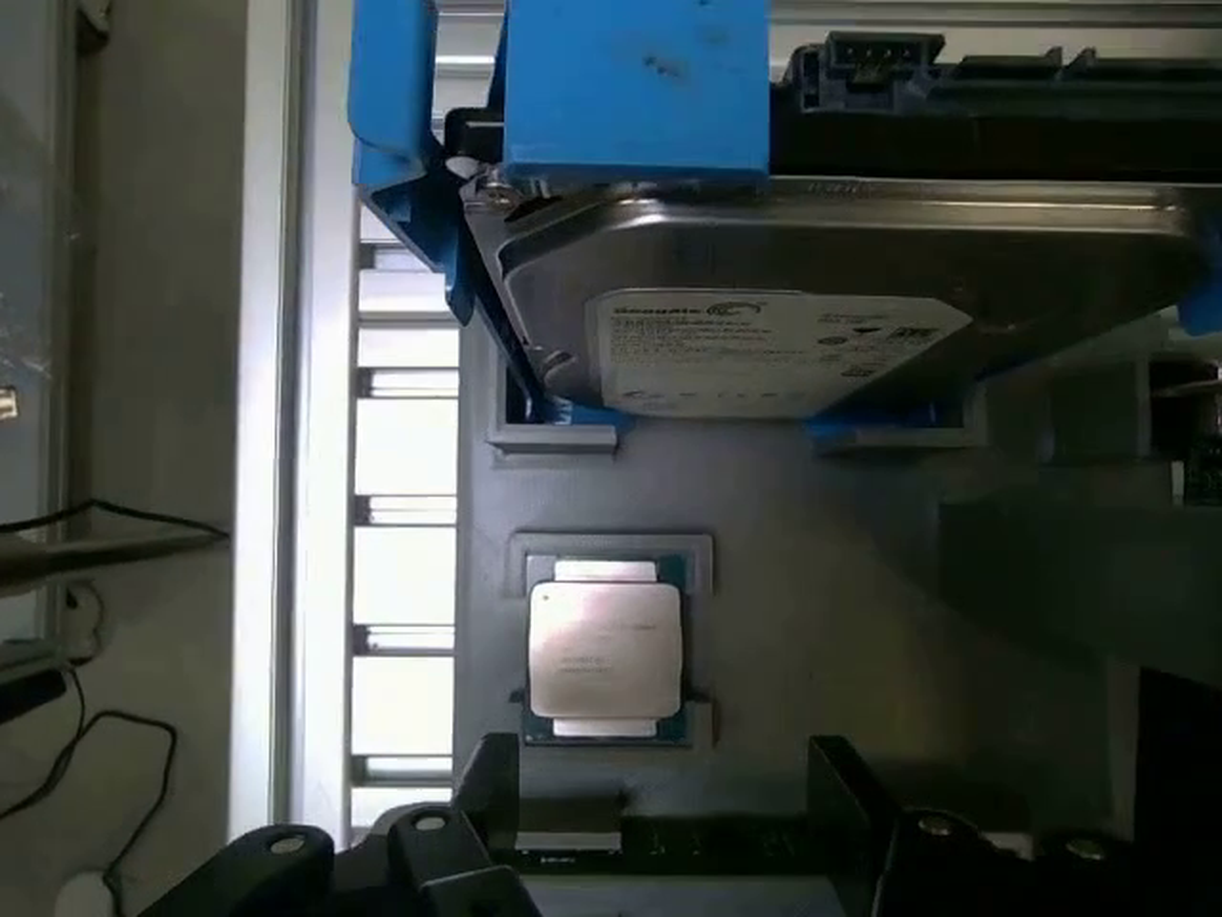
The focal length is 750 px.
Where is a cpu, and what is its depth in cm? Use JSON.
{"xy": [606, 652], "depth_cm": 20.5}
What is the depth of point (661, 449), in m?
0.22
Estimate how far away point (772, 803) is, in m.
0.22
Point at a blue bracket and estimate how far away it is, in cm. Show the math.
Location: (640, 96)
Edge pixels: (497, 90), (768, 90)
Span in pixels = 768 - 497 = 271 px
Real span ~ 2.6 cm
Distance = focal length * real span / span in pixels = 750 * 2.6 / 271 = 7.2 cm
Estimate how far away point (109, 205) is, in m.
1.05
